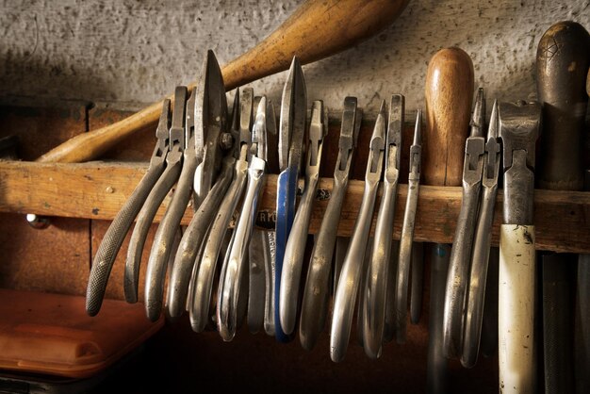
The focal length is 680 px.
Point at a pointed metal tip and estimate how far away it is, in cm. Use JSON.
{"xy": [493, 123], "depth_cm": 44.6}
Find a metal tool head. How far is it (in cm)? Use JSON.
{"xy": [292, 118], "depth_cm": 46.8}
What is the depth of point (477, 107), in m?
0.461
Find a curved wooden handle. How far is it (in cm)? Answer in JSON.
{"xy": [447, 116], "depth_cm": 45.9}
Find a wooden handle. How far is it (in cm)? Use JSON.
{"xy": [563, 104], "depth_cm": 44.4}
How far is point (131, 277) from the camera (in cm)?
42.6
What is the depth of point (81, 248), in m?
0.606
